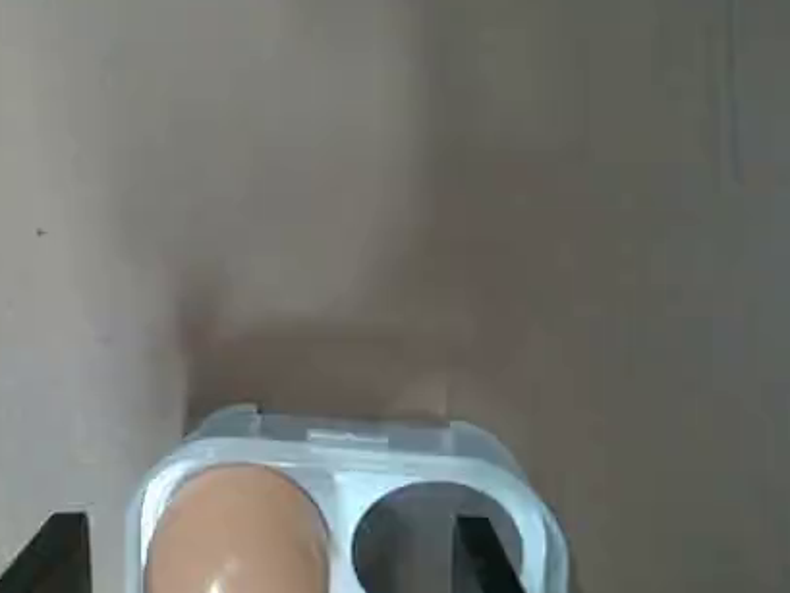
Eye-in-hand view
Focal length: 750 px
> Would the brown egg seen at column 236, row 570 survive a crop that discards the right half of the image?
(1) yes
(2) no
1
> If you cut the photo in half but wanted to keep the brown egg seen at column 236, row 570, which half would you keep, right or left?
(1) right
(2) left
2
